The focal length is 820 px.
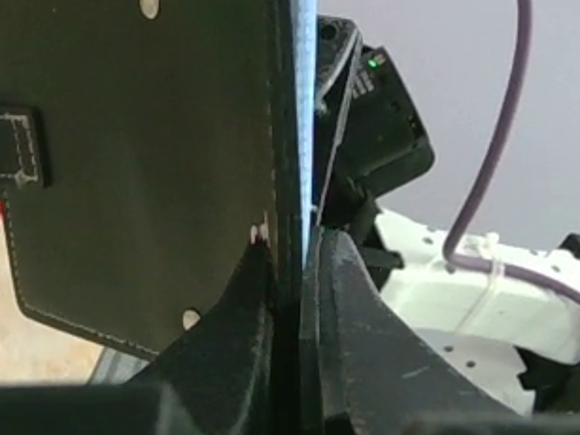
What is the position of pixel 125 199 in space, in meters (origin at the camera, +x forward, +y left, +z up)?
(0.176, 0.035, 0.004)

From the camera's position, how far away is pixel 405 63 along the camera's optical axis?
32.17 inches

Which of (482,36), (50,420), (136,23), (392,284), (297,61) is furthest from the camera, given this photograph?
(482,36)

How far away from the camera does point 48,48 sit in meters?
0.185

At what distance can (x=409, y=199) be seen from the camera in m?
0.870

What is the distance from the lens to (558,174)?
858mm

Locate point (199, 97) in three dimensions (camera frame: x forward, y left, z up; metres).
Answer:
(0.149, 0.017, 0.022)

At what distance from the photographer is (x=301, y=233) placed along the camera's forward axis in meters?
0.128

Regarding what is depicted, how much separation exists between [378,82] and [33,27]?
0.788 feet

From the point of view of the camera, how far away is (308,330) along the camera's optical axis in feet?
0.338

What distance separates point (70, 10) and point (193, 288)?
0.066 meters

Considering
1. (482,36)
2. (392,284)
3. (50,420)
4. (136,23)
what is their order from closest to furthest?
(50,420), (136,23), (392,284), (482,36)

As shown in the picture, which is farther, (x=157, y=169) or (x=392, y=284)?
(x=392, y=284)

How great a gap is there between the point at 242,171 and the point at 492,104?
28.58 inches

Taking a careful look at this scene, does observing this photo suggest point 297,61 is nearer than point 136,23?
Yes

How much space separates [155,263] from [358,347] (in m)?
0.089

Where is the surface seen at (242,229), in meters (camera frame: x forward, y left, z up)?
(0.151, 0.009, -0.002)

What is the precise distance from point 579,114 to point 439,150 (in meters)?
0.149

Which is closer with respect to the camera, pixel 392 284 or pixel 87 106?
pixel 87 106

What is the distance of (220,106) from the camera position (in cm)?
14.6

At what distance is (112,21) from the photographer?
0.540 ft

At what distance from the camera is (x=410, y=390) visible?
0.082 metres
